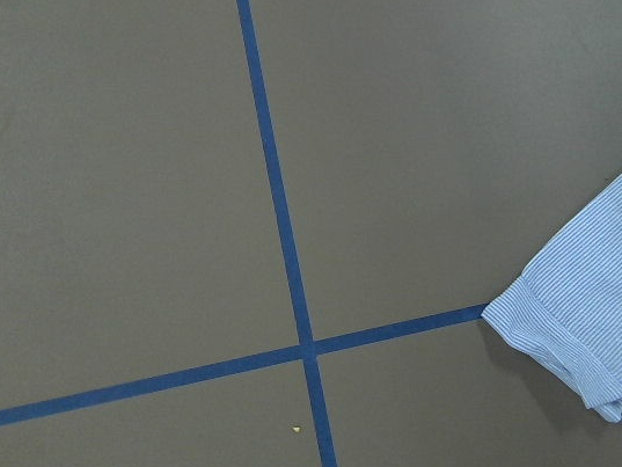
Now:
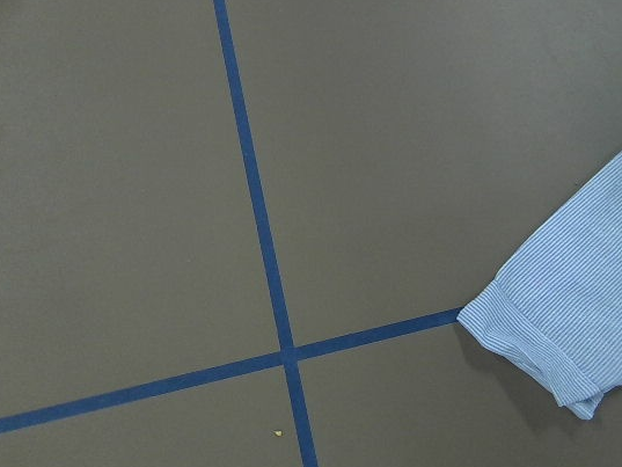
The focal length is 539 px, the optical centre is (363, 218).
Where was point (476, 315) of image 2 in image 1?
[502, 312]
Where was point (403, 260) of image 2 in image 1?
[427, 253]
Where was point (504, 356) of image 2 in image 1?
[530, 355]
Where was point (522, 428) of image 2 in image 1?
[547, 429]
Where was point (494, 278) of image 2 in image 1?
[520, 274]
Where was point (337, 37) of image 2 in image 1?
[361, 21]
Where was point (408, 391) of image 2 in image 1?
[430, 388]
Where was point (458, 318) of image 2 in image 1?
[482, 314]
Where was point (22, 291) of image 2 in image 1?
[33, 277]
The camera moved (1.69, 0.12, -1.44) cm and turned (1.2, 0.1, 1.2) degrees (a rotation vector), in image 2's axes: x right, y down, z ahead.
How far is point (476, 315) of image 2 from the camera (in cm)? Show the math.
Match in image 1: (502, 312)
Lens distortion: small
With the camera's turn undone = (502, 312) rotated by (-1.2, -0.1, -1.2) degrees = (504, 321)
Shift in x = 504 - 476 = 28 px
Pixels from centre = 504 - 363 = 141 px
Depth = (focal length × move right - pixels from centre × move ahead) / shift = (539 × 1.69 - 141 × (-1.44)) / 28 = (910.91 - (-203.04)) / 28 = 1113.95 / 28 = 39.8 cm
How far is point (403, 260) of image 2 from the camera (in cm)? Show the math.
Match in image 1: (427, 253)
Lens distortion: small
With the camera's turn undone = (427, 253) rotated by (-1.2, -0.1, -1.2) degrees = (427, 263)
Shift in x = 427 - 403 = 24 px
Pixels from centre = 427 - 363 = 64 px
Depth = (focal length × move right - pixels from centre × move ahead) / shift = (539 × 1.69 - 64 × (-1.44)) / 24 = (910.91 - (-92.16)) / 24 = 1003.07 / 24 = 41.8 cm
